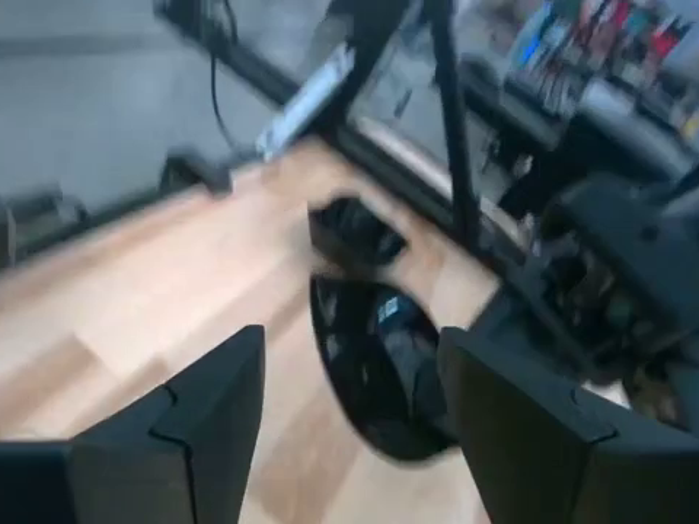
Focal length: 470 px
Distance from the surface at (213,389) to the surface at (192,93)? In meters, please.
I get 2.464 meters.
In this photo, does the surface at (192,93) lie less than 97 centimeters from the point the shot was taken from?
No
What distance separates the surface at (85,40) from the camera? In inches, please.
Maybe 82.6 inches.
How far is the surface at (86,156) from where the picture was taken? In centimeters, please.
Roughly 158.1 centimeters.
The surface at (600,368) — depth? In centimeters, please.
21.3 centimeters from the camera.
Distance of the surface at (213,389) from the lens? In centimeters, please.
7.1 centimeters from the camera.
